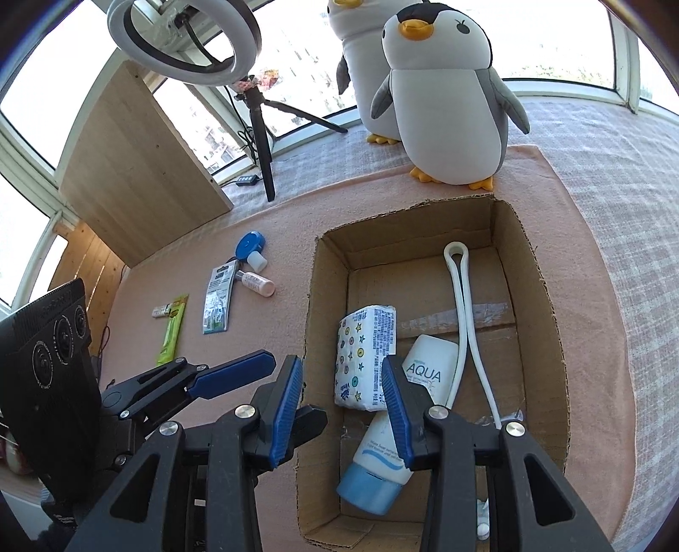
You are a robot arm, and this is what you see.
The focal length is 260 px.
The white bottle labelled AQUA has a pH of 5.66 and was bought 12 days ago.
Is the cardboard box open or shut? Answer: The cardboard box is open at the top.
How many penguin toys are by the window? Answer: Two penguin toys
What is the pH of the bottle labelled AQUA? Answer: pH 5.66
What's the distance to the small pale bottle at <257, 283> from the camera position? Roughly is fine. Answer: 31 centimeters
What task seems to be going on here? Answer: The gripper seems to be moving small household items into or out of a cardboard box.
